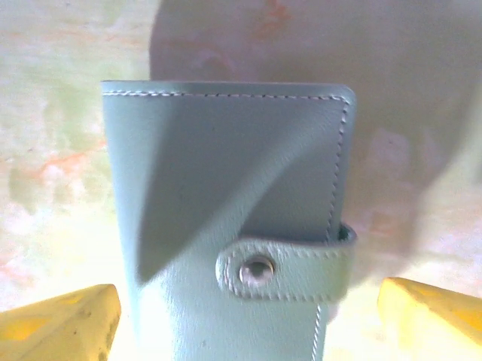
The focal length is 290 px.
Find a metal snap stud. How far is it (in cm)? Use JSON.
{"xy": [257, 271], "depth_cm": 8.3}
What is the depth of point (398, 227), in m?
0.104
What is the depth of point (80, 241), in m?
0.125
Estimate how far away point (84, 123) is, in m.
0.108
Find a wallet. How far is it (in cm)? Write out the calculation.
Location: (230, 169)
Edge pixels: (117, 221), (340, 221)
Apparent size = 340 − 117 = 223 px
Real size ≈ 6.7 cm
Distance from the camera = focal length × real size / apparent size = 290 × 6.7 / 223 = 8.7 cm
